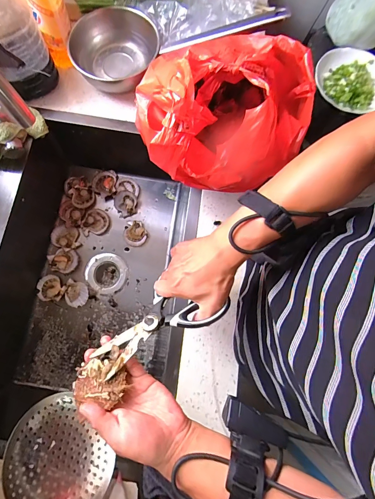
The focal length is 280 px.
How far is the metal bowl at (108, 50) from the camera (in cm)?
60.9
